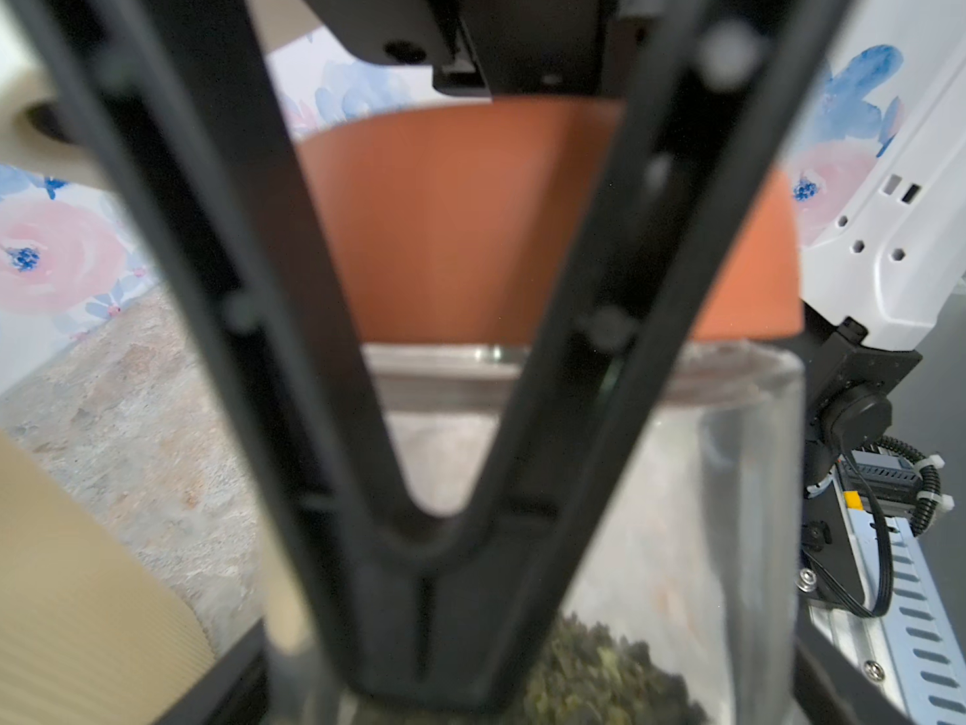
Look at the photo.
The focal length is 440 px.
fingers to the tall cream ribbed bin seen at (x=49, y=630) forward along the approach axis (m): 0.027
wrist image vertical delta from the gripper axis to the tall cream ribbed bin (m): down 0.059
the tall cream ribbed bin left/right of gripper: left
